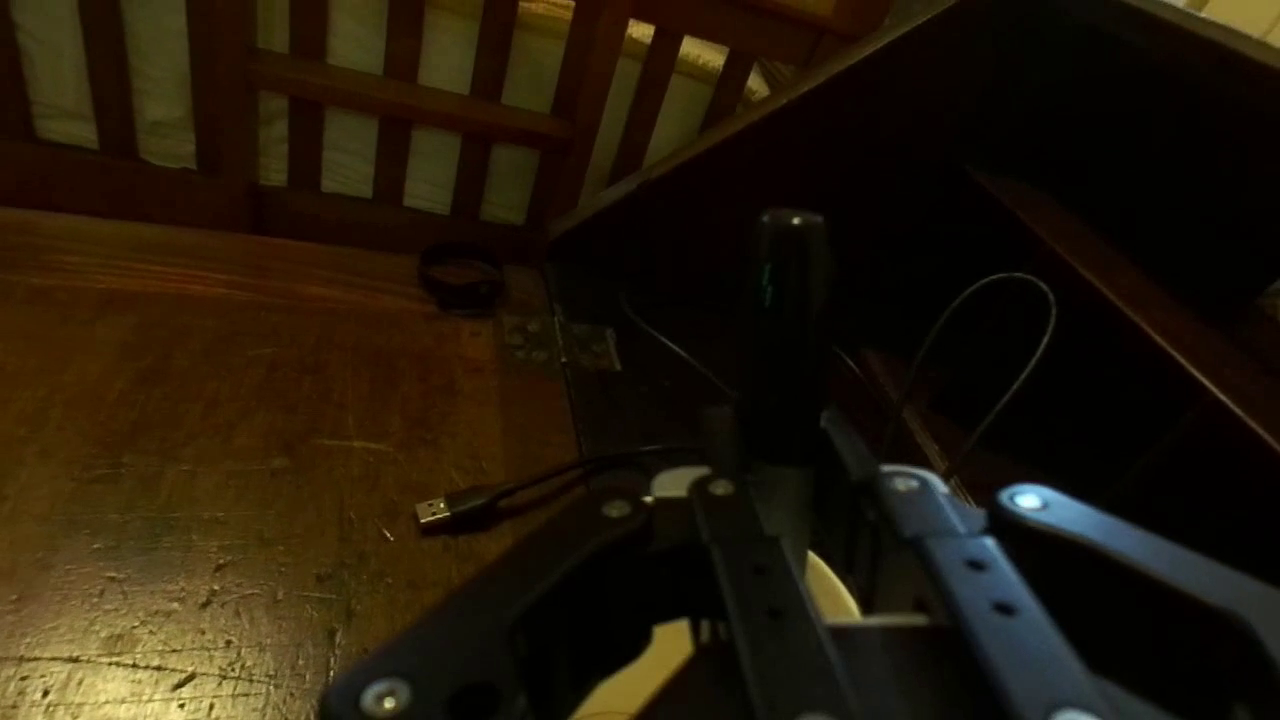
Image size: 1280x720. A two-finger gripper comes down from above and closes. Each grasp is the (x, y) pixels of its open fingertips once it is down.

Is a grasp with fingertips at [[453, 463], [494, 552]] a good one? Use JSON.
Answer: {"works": true}

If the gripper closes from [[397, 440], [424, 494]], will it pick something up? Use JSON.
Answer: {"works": false, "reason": "misses"}

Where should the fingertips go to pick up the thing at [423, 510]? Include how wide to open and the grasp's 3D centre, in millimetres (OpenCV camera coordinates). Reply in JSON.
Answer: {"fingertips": [[495, 472], [525, 524]], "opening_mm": 31, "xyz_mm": [-60, 59, 325]}

